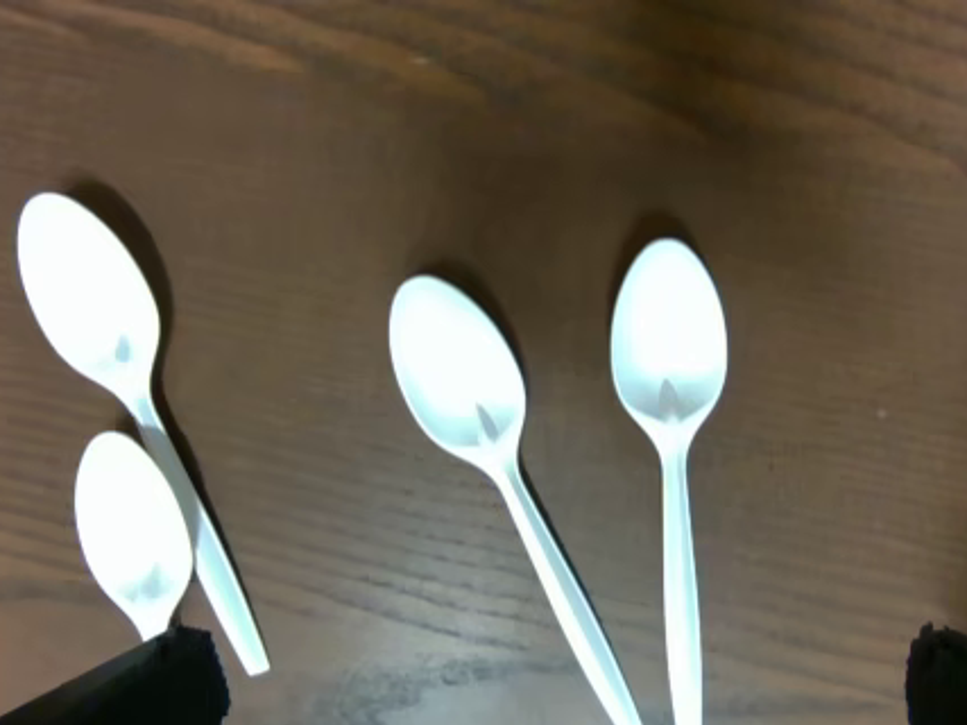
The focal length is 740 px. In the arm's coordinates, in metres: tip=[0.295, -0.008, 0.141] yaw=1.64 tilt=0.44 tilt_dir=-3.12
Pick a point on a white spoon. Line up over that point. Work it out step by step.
White spoon: at (84, 284)
Spot straight below the gripper: (543, 502)
Gap right in the picture ≈ -0.147 m
Gap up in the picture ≈ 0.069 m
Picture right, in the arm's axes = (cos(yaw), sin(yaw)) = (cos(1.64), sin(1.64)) = (-0.069, 0.998)
Picture up, in the arm's axes = (-sin(yaw), cos(yaw)) = (-0.998, -0.069)
Move = gap right × picture right + gap up × picture up = -0.147 × (-0.069, 0.998) + 0.069 × (-0.998, -0.069) = (-0.059, -0.151) m
Goal = tip + move = (0.295, -0.008) + (-0.059, -0.151) = (0.236, -0.159) m
Length of the move = √((-0.059)² + (-0.151)²) = 0.162 m
Lined up to begin with (within 0.02 m)? 0.162 ≥ 0.02, so no
